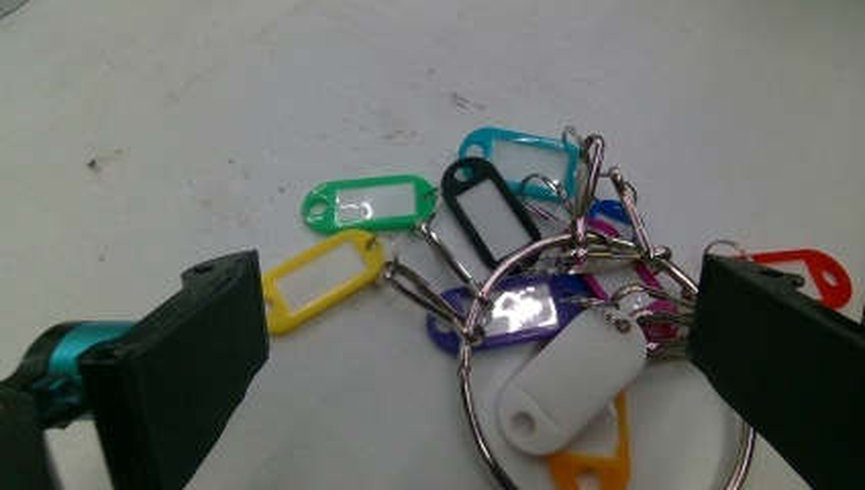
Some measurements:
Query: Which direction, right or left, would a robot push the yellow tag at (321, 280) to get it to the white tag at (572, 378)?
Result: Right.
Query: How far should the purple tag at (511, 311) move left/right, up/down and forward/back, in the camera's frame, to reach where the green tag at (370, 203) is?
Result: 4.7 centimeters left, 3.6 centimeters up and 2.2 centimeters forward.
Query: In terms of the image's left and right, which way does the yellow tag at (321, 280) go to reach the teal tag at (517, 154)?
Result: Right.
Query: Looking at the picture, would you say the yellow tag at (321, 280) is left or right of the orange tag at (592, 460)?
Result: Left.
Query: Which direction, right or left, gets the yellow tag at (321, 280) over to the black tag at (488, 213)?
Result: Right.
